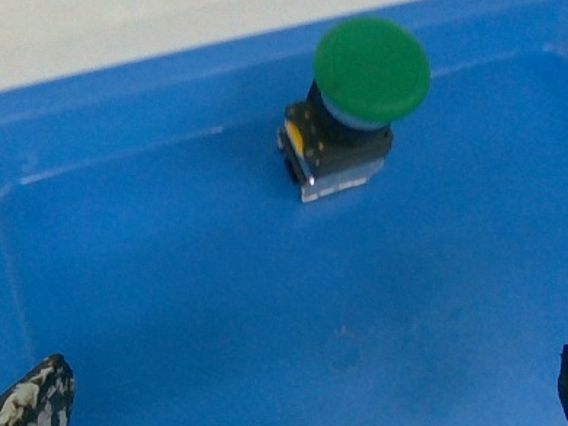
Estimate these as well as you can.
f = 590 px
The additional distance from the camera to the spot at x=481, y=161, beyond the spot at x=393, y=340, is 3.7 centimetres.
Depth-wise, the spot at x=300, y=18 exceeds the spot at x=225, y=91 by 4.4 centimetres.
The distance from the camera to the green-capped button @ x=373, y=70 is 18.9 centimetres.
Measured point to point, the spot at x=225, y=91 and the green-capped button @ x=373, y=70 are 7.3 centimetres apart.
